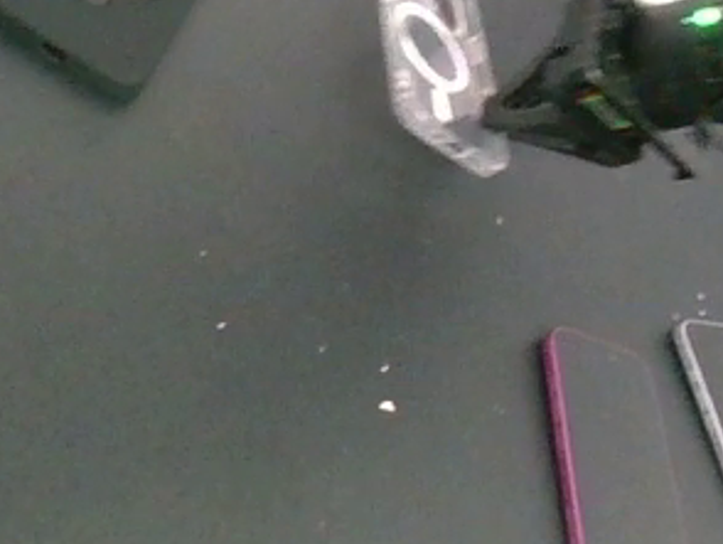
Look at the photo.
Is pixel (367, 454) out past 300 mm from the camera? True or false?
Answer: True.
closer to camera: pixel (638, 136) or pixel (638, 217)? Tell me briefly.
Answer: It's pixel (638, 136).
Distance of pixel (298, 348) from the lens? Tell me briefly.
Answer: Close to 388 mm.
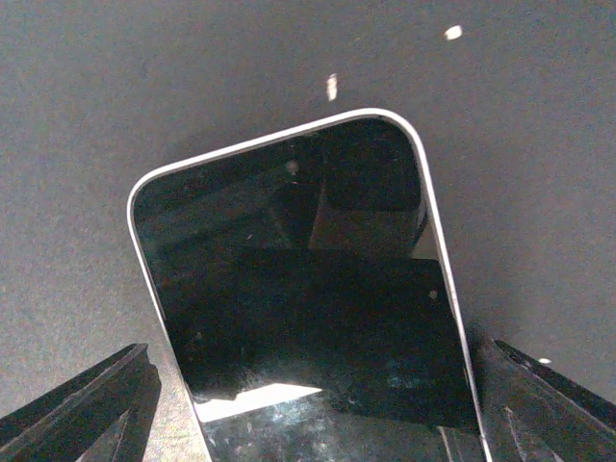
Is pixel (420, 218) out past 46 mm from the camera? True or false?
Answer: True.
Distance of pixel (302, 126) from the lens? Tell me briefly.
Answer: Close to 87 mm.
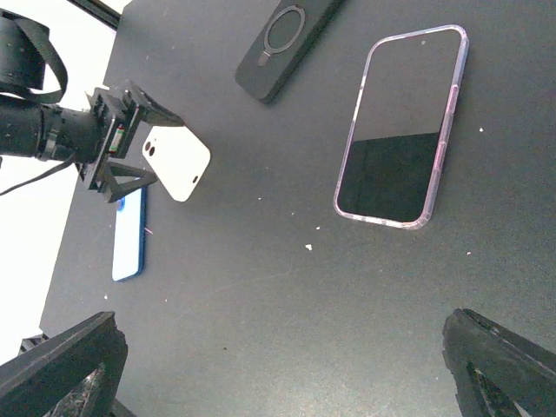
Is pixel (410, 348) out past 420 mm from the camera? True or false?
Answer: False.
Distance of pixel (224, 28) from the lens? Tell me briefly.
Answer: Close to 460 mm.
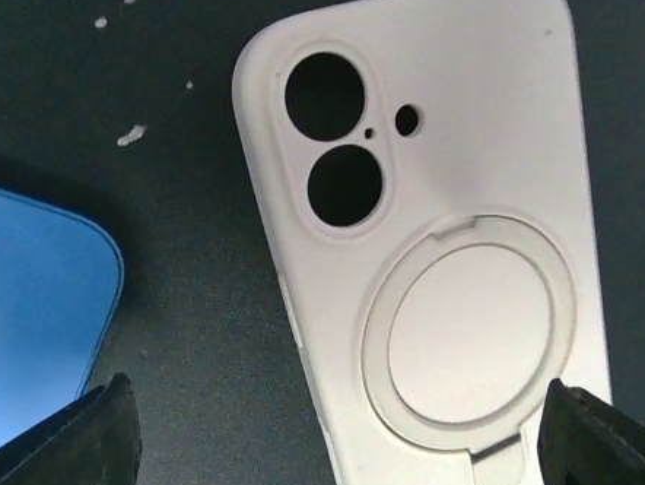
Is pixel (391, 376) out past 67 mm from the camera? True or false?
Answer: True.
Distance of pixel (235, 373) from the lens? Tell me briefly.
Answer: Close to 127 mm.
